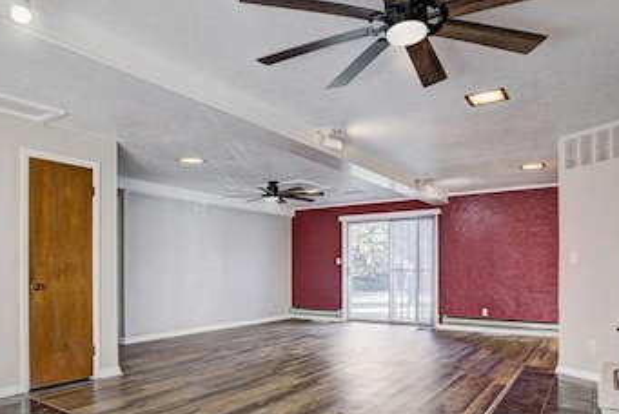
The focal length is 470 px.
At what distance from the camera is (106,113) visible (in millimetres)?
4145

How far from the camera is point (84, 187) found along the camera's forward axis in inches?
184

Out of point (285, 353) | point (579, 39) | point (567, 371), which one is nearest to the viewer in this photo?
point (579, 39)

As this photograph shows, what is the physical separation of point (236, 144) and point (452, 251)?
18.1ft

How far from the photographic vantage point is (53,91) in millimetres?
3679

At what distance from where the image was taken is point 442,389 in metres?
4.47

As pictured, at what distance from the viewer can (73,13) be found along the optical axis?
8.85 feet

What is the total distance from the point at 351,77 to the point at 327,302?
787cm

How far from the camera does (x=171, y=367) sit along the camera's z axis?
5193mm

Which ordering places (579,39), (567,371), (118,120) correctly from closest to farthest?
1. (579,39)
2. (118,120)
3. (567,371)

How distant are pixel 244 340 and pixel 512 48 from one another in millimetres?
5895

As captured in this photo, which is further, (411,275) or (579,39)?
(411,275)

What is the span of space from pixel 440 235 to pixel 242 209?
391cm

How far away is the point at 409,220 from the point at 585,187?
4.52 metres

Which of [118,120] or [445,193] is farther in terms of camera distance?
[445,193]

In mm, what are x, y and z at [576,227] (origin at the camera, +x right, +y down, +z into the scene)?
(2788, 271, 5309)

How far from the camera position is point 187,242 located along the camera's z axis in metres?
8.29

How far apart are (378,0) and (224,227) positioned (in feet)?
22.4

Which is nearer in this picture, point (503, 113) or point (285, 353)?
point (503, 113)

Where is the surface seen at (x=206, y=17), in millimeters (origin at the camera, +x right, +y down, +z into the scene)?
(-612, -1065, 2812)

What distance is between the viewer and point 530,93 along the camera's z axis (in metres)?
4.24

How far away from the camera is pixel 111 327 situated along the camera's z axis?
4785 millimetres

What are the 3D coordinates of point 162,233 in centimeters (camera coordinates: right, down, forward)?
(-255, 48, 782)
